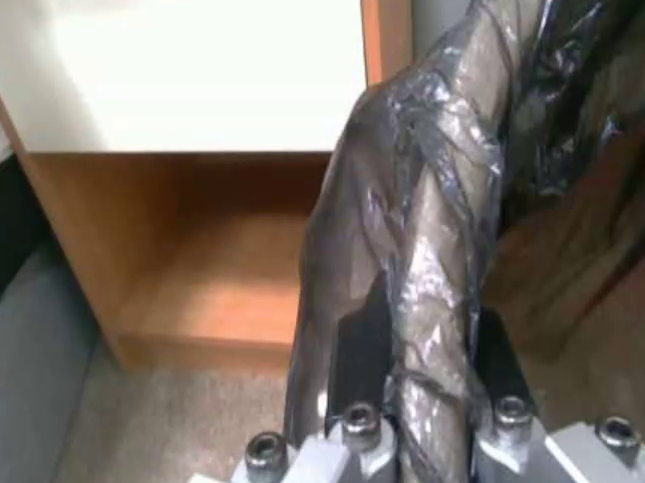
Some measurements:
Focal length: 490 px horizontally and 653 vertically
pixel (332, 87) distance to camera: 42.2 centimeters
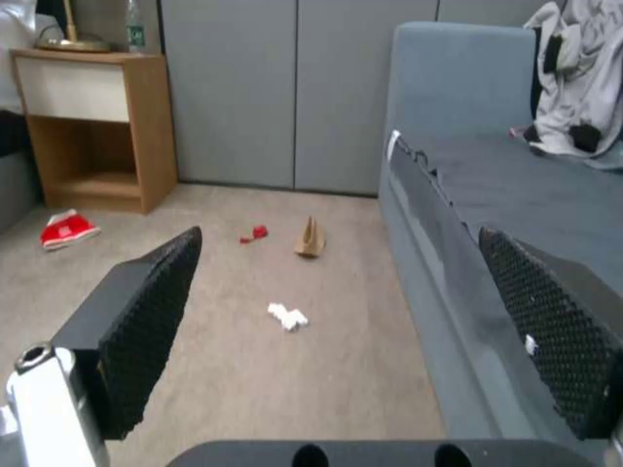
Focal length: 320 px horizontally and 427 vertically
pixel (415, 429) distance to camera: 59.9 centimeters
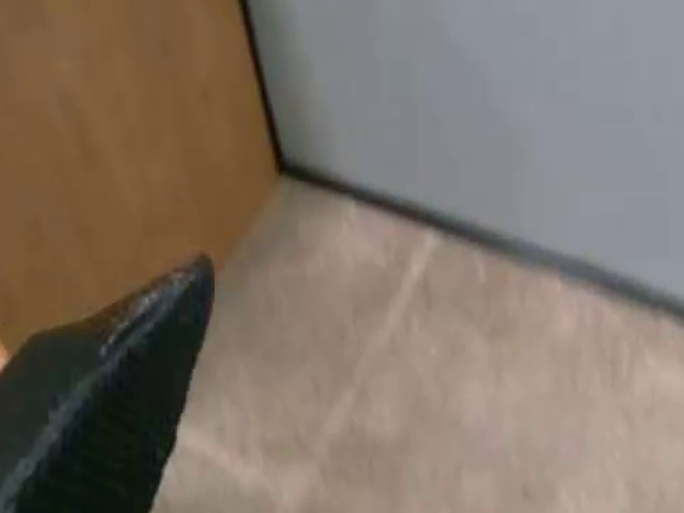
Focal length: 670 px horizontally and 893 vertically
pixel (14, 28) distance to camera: 44.9 centimeters
